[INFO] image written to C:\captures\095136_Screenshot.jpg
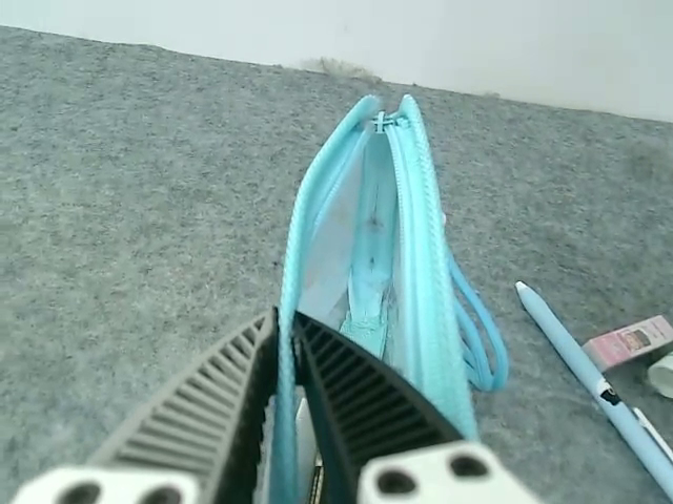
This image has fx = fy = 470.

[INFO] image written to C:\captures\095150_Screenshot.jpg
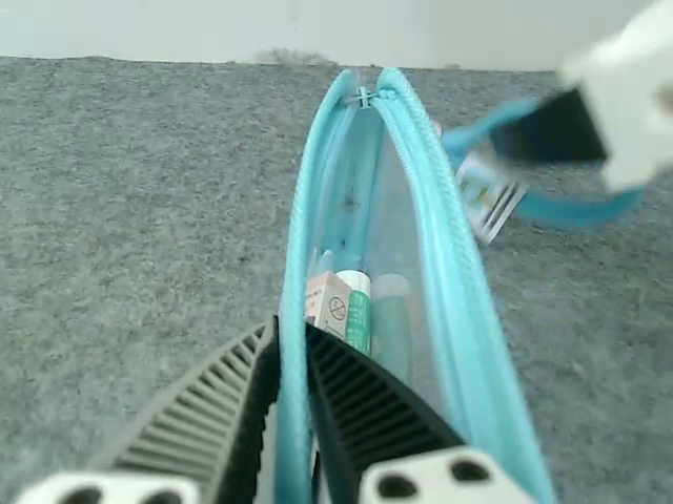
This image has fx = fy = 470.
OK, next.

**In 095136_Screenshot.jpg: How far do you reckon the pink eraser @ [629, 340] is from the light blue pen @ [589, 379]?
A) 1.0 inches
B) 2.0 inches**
B)

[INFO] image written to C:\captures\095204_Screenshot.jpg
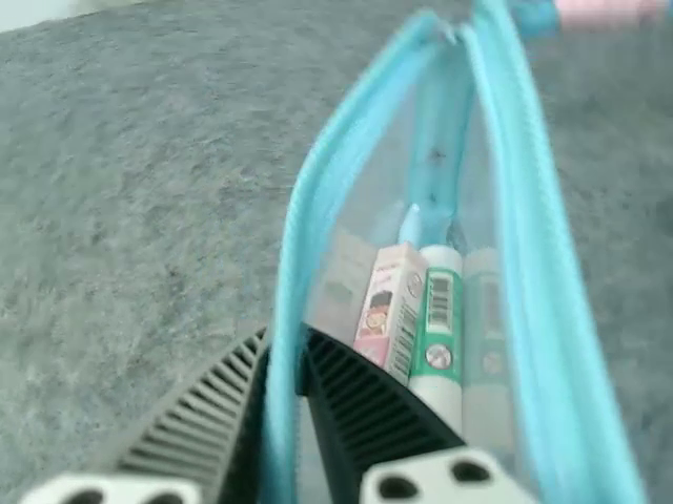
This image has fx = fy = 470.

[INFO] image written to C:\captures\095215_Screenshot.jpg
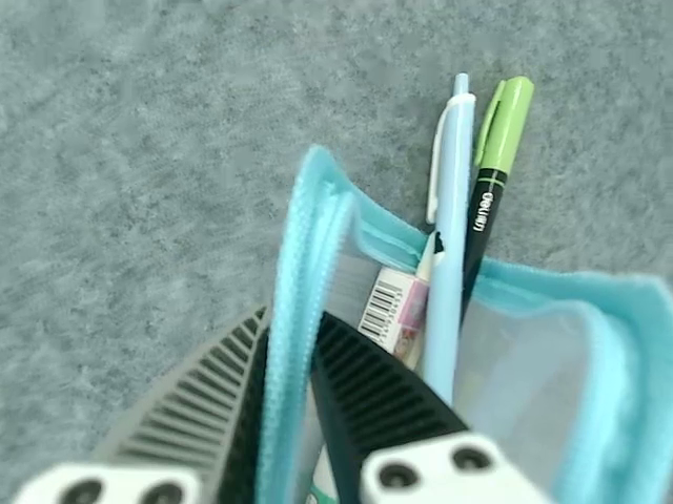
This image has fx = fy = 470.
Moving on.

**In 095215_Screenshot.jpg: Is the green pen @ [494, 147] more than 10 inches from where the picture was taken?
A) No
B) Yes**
A)

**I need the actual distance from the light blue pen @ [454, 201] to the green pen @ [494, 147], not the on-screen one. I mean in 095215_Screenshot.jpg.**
1.0 inches

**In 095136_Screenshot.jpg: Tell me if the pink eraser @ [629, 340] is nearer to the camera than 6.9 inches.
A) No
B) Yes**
A)

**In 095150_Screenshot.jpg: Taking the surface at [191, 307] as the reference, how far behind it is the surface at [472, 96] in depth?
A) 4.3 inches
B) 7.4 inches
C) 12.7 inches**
B)

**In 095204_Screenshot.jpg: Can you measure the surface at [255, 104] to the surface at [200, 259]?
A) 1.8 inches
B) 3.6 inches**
B)

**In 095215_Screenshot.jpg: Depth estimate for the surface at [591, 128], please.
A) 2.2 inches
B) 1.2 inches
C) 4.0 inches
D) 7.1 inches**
D)

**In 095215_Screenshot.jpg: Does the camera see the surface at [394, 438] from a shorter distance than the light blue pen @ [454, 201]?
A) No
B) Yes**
B)

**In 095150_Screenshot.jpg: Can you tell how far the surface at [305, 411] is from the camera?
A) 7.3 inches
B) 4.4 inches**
B)

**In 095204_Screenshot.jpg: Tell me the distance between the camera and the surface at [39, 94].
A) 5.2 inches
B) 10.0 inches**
B)

